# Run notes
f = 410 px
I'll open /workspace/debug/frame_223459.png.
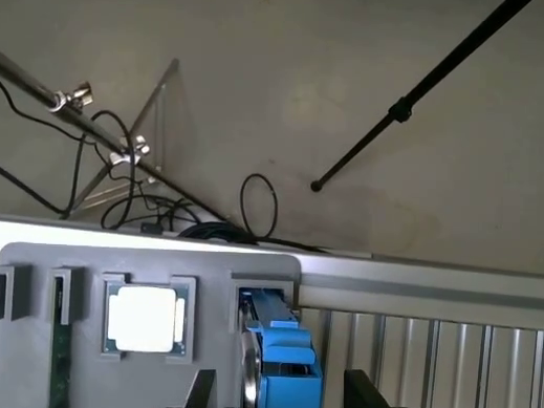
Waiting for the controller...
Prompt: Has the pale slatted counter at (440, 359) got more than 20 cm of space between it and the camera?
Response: Yes

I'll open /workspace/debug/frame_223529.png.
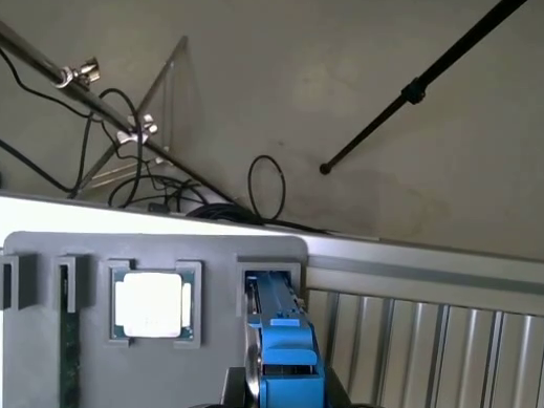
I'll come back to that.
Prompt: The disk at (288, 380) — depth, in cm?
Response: 11.2

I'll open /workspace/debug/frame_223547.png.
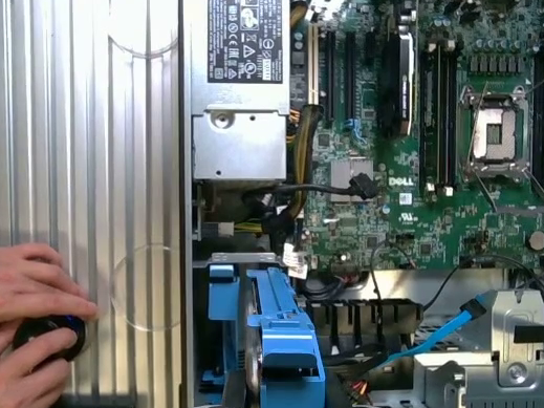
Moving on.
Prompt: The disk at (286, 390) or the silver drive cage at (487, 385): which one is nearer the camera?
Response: disk

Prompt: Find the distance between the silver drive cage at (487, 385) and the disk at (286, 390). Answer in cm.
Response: 33.4

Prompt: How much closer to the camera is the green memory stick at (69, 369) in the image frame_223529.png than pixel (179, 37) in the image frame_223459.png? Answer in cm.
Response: 91.6

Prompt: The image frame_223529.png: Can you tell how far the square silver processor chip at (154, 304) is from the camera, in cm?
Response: 26.3

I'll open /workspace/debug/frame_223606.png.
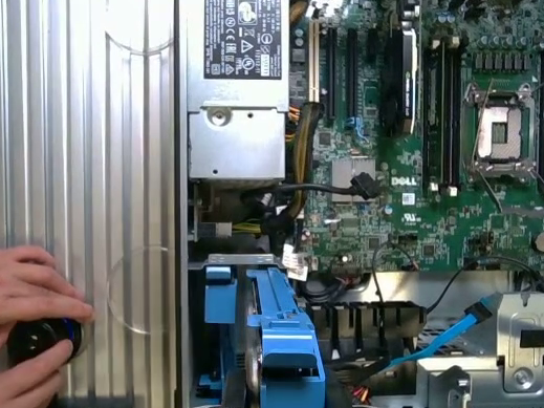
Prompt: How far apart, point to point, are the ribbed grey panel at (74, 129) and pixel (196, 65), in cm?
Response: 22.8

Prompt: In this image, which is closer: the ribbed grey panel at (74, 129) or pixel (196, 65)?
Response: pixel (196, 65)

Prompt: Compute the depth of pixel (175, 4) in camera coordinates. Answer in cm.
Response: 26.9

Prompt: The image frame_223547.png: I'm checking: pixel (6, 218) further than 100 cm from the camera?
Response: No

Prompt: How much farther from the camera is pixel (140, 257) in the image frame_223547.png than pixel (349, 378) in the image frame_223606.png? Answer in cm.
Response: 18.1

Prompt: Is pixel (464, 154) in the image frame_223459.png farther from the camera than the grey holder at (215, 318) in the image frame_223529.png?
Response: Yes

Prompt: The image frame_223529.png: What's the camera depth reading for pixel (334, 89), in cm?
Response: 117.7

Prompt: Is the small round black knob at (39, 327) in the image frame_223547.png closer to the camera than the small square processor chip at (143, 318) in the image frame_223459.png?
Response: No

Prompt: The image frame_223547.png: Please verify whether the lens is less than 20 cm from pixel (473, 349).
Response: No

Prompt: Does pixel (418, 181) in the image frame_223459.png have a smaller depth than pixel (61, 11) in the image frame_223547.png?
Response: No

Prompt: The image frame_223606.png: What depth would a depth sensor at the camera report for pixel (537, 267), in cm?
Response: 45.3

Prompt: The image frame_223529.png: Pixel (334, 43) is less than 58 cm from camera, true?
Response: No

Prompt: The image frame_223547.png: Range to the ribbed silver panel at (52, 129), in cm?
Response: 43.6

